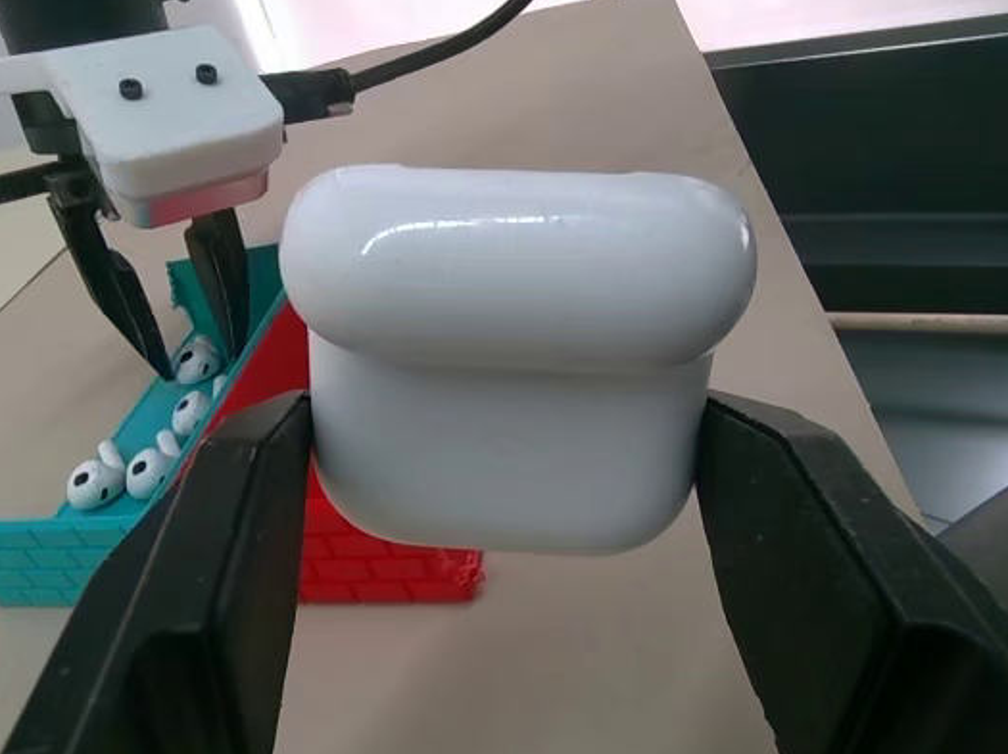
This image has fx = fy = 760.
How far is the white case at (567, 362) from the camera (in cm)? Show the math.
Actual size ~ 4.8 cm
Edges: (309, 356), (708, 366)
Apparent size = sqrt((708 - 309)**2 + (366 - 356)**2) = 399 px
Distance = focal length * actual size / apparent size = 760 * 4.8 / 399 = 9.1 cm
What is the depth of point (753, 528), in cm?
8.0
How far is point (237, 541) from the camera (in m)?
0.066
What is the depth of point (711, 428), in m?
0.091
